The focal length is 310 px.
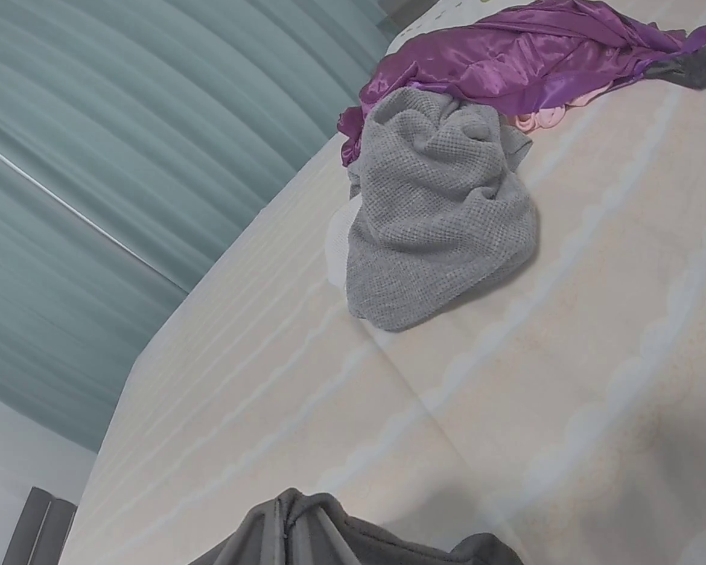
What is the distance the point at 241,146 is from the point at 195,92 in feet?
0.981

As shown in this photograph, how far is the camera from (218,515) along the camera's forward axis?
21.8 centimetres

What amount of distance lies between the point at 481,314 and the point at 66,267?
1.756 m

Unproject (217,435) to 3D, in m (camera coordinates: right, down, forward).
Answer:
(-0.155, 0.177, 0.311)

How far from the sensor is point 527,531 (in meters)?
0.107

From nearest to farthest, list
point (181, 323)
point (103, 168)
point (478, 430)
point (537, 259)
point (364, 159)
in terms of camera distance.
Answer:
point (478, 430) < point (537, 259) < point (364, 159) < point (181, 323) < point (103, 168)

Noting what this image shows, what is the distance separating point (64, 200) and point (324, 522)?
1677 mm

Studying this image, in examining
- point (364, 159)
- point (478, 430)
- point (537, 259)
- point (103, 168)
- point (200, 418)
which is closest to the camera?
point (478, 430)

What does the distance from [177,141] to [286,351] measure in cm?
123.6

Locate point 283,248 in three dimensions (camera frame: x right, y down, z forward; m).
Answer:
(-0.129, -0.067, 0.593)

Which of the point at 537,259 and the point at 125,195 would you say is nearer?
the point at 537,259

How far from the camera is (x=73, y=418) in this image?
149.0 cm

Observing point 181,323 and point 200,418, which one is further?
point 181,323

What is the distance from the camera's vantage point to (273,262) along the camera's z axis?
590 millimetres

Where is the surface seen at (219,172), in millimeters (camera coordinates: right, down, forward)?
(-549, -495, 1259)

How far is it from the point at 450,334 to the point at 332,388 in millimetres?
105

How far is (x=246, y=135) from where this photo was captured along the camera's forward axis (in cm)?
123.4

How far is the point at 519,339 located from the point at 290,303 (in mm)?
295

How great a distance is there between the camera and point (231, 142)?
122.8cm

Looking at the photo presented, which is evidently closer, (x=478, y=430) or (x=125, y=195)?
(x=478, y=430)

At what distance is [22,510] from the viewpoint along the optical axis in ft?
2.984

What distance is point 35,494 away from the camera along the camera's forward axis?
1.049 meters

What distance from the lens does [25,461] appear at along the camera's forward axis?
1170 millimetres
